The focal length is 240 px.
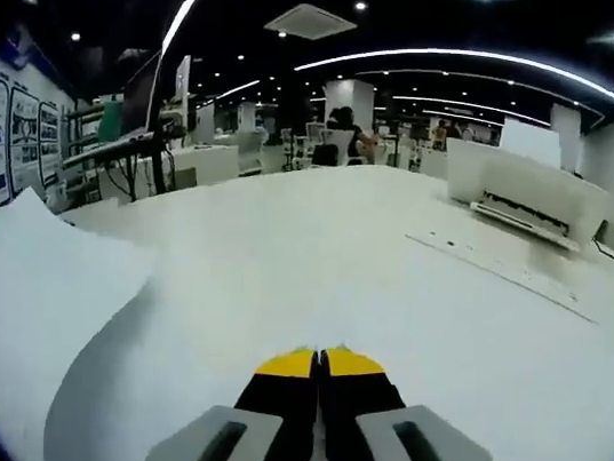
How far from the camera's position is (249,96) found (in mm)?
5018

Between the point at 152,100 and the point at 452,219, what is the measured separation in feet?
2.427

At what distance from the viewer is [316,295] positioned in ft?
0.602

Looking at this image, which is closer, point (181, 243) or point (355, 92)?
point (181, 243)

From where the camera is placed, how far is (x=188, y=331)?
0.461 feet

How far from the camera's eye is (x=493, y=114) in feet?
13.851

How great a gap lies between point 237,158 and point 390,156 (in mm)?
2472

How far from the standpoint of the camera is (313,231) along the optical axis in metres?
0.299

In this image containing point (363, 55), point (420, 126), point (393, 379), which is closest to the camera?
point (393, 379)

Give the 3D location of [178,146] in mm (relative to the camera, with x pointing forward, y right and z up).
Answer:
(2603, -1619, 1062)

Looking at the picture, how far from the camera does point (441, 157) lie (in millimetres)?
4538

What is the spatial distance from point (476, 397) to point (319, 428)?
91 mm

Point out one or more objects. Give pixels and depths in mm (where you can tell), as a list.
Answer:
- white tabletop (432,307): 165 mm
- printer (529,198)

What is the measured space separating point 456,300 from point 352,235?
0.150 meters

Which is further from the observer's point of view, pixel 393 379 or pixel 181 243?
pixel 181 243

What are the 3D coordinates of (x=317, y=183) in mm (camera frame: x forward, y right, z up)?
(555, 23, 110)

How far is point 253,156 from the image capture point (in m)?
2.717

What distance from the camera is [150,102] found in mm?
461
